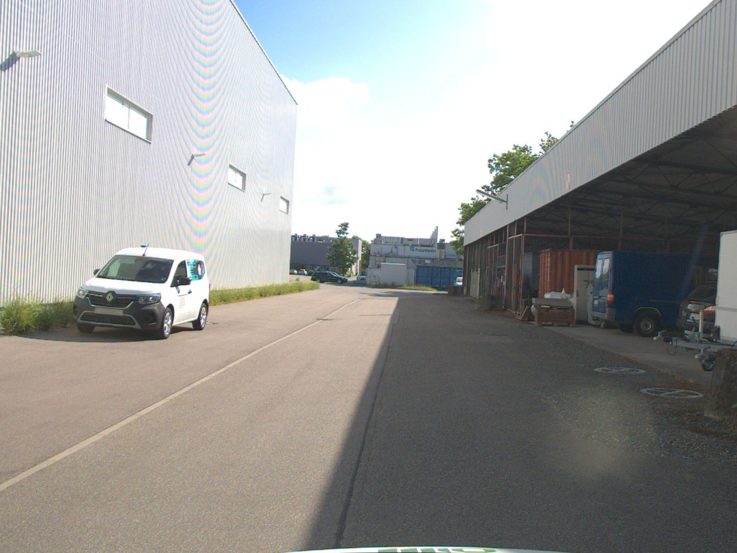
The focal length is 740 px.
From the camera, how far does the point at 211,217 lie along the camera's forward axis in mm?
36756

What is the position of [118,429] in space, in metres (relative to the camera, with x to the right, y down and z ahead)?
(-2.50, 1.46, 7.57)

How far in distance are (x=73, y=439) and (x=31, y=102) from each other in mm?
14506

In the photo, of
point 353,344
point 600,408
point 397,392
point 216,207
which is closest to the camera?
point 600,408

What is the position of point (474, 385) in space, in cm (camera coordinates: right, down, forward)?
(151, 148, 1055)

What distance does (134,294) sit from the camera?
1486cm

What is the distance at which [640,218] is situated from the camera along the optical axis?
37.8m

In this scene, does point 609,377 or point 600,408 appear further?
point 609,377

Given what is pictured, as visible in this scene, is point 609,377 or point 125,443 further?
point 609,377

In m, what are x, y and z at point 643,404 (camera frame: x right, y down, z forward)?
(3.37, 1.50, 9.01)

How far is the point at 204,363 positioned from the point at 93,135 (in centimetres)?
1293

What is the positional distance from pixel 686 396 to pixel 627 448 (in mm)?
3527

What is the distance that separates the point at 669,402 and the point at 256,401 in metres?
5.10

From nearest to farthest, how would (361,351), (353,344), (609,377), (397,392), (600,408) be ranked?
(600,408)
(397,392)
(609,377)
(361,351)
(353,344)

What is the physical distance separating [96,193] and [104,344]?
10.6 meters

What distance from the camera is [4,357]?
38.3 feet

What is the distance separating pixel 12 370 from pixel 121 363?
67.4 inches

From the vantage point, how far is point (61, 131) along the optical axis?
68.2 ft

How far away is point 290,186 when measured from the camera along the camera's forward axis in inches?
2379

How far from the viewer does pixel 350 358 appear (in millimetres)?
13655

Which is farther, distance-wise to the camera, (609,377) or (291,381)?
(609,377)

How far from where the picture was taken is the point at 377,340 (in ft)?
57.4

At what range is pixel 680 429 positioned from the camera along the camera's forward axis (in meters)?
7.48
